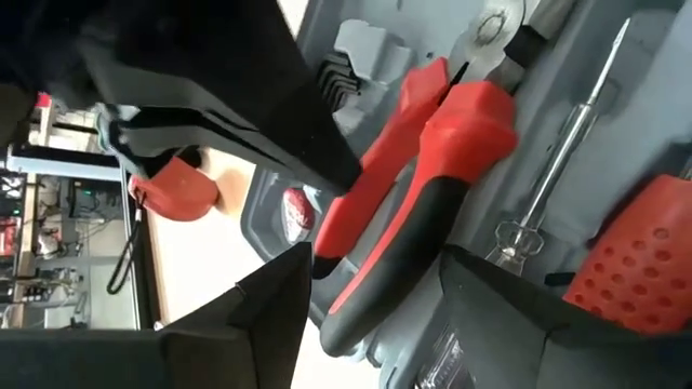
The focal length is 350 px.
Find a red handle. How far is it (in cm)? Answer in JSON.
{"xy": [469, 136], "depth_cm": 9.3}
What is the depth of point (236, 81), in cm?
9.2
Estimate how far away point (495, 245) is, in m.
0.101
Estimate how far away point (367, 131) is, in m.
0.152
